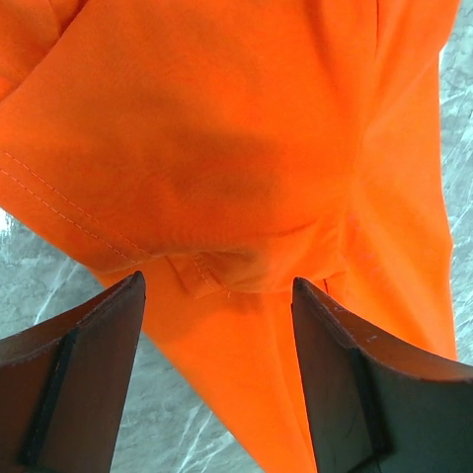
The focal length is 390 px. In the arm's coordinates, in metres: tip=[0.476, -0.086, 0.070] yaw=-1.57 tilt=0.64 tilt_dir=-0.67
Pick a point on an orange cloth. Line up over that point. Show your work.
Orange cloth: pixel (221, 147)
Spot straight below the gripper: (193, 254)
Error right in the picture ≈ 0.017 m
Error up in the picture ≈ 0.045 m
Picture right, in the arm's axes = (cos(yaw), sin(yaw)) = (cos(-1.57), sin(-1.57)) = (0.001, -1.000)
Picture up, in the arm's axes = (-sin(yaw), cos(yaw)) = (1.000, 0.001)
Move = error right · picture right + error up · picture up = 0.017 · (0.001, -1.000) + 0.045 · (1.000, 0.001) = (0.045, -0.017) m
New position = tip + move = (0.476, -0.086) + (0.045, -0.017) = (0.521, -0.103) m
Distance to move = √(0.045² + (-0.017)²) = 0.048 m
Lined up before moving (within 0.02 m)? 0.048 ≥ 0.02, so no
